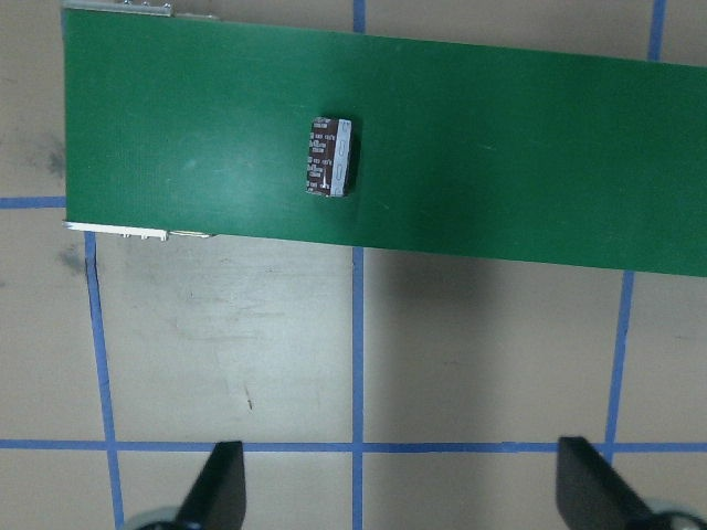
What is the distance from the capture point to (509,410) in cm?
48.3

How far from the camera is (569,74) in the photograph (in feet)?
1.175

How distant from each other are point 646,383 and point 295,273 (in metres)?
0.342

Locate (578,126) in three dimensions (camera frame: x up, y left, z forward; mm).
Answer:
(98, -157, 365)

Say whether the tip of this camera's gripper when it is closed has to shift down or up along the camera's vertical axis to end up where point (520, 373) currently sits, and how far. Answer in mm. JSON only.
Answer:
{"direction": "down", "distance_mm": 44}

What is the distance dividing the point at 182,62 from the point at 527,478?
47.5 centimetres

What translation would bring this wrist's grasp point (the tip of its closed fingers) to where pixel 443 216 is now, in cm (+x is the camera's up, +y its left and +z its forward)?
(9.3, -5.1, 21.6)

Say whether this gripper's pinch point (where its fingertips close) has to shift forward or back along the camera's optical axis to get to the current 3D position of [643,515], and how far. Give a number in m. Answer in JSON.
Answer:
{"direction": "back", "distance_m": 0.050}

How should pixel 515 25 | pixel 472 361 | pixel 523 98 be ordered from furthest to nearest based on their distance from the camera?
pixel 472 361, pixel 515 25, pixel 523 98

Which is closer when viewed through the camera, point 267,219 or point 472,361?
point 267,219

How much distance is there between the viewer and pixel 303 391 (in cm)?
48.3

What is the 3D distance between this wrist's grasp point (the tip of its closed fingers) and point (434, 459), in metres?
0.364

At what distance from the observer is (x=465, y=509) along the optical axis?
1.655ft

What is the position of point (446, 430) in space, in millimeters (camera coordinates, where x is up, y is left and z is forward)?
(-159, -85, 488)

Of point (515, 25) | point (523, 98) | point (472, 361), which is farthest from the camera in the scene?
point (472, 361)

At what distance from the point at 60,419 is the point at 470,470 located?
401 mm

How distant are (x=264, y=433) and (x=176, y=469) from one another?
0.097 m

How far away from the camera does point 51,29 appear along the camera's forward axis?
0.424 meters

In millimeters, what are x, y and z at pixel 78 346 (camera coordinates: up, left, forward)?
(-77, 262, 478)

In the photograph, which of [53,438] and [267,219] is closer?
[267,219]

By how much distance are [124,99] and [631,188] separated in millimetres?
372

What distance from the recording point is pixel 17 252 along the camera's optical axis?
18.18 inches

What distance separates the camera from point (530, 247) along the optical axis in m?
0.379

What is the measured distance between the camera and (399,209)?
37.6 centimetres

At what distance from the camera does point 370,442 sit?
49.2 cm

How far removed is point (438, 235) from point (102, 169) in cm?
25.1
